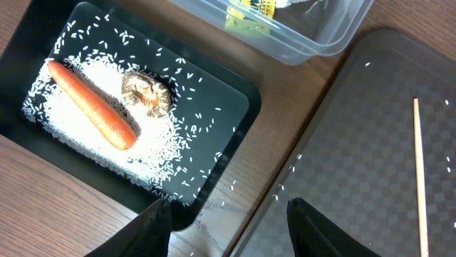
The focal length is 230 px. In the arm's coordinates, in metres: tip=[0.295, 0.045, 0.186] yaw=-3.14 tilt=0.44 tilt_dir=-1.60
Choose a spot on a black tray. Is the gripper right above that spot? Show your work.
Black tray: pixel (38, 31)
Where the gripper would land: (226, 153)
Error right in the image ≈ -0.221 m
Error up in the image ≈ 0.140 m
Image right, in the arm's axes = (cos(yaw), sin(yaw)) = (cos(-3.14), sin(-3.14)) = (-1.000, -0.002)
Image up, in the arm's axes = (-sin(yaw), cos(yaw)) = (0.002, -1.000)
Move = error right · image right + error up · image up = -0.221 · (-1.000, -0.002) + 0.140 · (0.002, -1.000) = (0.221, -0.140) m
Goal = tip + move = (0.295, 0.045) + (0.221, -0.140) = (0.516, -0.095) m
Length of the move = √(0.221² + (-0.140)²) = 0.262 m
Lined up (within 0.02 m)? 0.262 ≥ 0.02, so no
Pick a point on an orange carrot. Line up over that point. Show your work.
Orange carrot: pixel (111, 125)
Where the gripper would land: (226, 153)
Error right in the image ≈ -0.130 m
Error up in the image ≈ 0.032 m
Image right, in the arm's axes = (cos(yaw), sin(yaw)) = (cos(-3.14), sin(-3.14)) = (-1.000, -0.002)
Image up, in the arm's axes = (-sin(yaw), cos(yaw)) = (0.002, -1.000)
Move = error right · image right + error up · image up = -0.130 · (-1.000, -0.002) + 0.032 · (0.002, -1.000) = (0.130, -0.032) m
Goal = tip + move = (0.295, 0.045) + (0.130, -0.032) = (0.425, 0.013) m
Length of the move = √(0.130² + (-0.032)²) = 0.134 m
Lined up before moving (within 0.02 m)? 0.134 ≥ 0.02, so no
